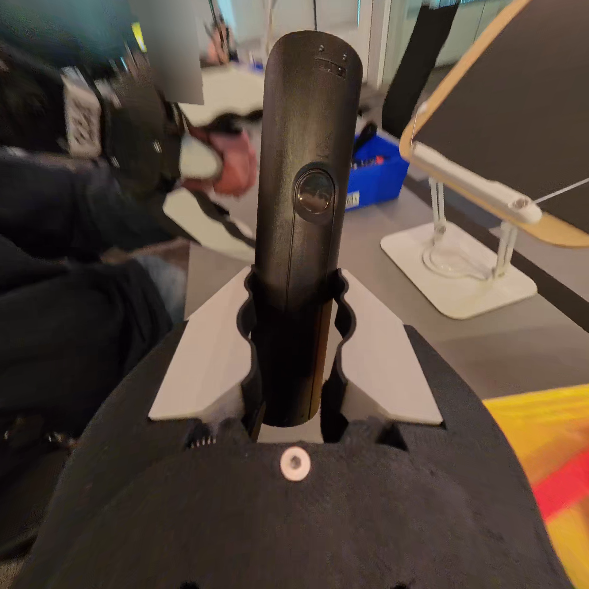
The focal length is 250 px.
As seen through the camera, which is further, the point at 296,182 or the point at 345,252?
the point at 345,252

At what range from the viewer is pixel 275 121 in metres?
0.101

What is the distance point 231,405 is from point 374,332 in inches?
2.07

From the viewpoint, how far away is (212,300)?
0.104 metres

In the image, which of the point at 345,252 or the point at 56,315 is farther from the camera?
the point at 345,252

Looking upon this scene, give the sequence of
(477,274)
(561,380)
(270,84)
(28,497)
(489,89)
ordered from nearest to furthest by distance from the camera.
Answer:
(270,84)
(28,497)
(561,380)
(489,89)
(477,274)

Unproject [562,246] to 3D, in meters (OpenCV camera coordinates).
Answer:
(0.263, -0.047, 0.242)

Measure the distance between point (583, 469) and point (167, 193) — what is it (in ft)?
1.452

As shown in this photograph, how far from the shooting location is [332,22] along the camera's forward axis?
3939 mm

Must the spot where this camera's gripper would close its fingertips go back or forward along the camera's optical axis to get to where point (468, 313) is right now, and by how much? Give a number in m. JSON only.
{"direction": "forward", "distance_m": 0.224}

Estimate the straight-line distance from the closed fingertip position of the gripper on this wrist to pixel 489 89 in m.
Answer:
0.402

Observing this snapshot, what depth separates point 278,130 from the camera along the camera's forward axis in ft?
0.332

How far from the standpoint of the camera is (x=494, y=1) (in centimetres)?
368.0

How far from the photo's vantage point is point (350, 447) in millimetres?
52

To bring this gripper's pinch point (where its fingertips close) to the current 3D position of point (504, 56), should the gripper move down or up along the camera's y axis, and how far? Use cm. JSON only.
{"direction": "up", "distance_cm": 29.6}

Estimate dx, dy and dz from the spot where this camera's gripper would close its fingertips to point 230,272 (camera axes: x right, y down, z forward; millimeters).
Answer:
(-135, -30, 363)

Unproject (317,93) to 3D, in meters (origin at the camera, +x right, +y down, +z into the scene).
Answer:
(0.009, -0.079, 0.097)

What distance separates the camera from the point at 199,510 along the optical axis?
0.142 ft

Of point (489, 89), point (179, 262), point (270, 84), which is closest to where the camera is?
point (270, 84)

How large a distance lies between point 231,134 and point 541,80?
0.364 meters

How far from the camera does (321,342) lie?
0.428 feet

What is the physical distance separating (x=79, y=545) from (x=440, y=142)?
483 mm

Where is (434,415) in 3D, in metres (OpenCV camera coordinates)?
(0.036, 0.031, 0.063)

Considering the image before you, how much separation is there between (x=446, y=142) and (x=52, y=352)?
22.84 inches

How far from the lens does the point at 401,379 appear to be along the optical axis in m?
0.071

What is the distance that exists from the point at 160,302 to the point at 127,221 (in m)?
0.203

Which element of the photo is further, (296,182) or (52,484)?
(52,484)
